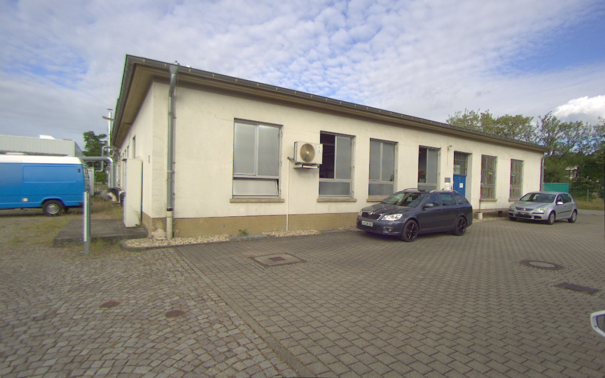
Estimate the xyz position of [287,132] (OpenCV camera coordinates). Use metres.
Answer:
(-0.54, -1.82, 9.91)

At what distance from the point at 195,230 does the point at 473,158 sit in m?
14.0

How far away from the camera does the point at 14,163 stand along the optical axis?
40.4ft

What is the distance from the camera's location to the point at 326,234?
914cm

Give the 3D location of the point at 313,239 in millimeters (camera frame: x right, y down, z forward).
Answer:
(227, 1245, 8388)

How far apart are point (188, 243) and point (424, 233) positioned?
701cm

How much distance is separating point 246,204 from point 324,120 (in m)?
3.92

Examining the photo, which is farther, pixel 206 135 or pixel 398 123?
pixel 398 123

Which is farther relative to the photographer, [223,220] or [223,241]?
[223,220]

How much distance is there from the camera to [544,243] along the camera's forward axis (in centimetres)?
847

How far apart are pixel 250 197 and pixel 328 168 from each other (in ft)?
29.5

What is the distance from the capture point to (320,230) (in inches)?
385

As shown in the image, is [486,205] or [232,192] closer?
[232,192]

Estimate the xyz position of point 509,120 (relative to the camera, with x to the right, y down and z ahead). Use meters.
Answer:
(30.23, -10.09, 45.84)

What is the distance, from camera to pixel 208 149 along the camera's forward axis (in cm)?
856

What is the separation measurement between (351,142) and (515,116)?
44502 millimetres

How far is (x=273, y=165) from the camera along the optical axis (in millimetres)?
9814

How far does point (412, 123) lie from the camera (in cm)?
1319

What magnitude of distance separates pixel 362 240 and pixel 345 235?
0.78m

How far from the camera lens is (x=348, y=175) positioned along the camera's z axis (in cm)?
1159

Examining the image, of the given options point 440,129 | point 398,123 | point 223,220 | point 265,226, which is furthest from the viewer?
point 440,129

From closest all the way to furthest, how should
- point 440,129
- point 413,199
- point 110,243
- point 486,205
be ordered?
point 110,243
point 413,199
point 440,129
point 486,205

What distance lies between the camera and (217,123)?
28.4 feet
